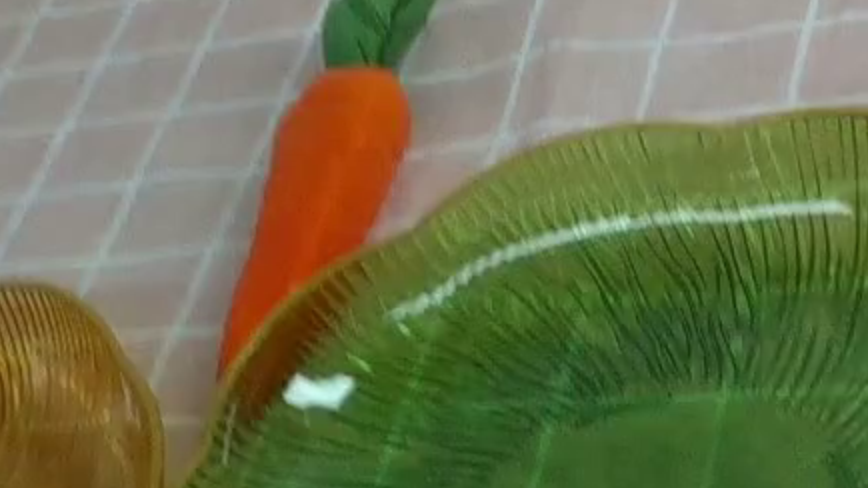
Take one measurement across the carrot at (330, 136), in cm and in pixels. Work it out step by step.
True size ≈ 3.4 cm
Endpoints: (280, 119), (398, 161)
Size in pixels = √((398 - 280)² + (161 - 119)²) = 125 px
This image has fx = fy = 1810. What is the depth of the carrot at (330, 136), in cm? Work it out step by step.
Distance from the camera = focal length × true size / size in pixels = 1810 × 3.4 / 125 = 49.2 cm
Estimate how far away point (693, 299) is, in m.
0.419
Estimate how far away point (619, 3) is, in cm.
48.5
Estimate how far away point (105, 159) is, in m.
0.523
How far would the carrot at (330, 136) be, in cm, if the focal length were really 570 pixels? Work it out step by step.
Distance from the camera = focal length × true size / size in pixels = 570 × 3.4 / 125 = 15.5 cm
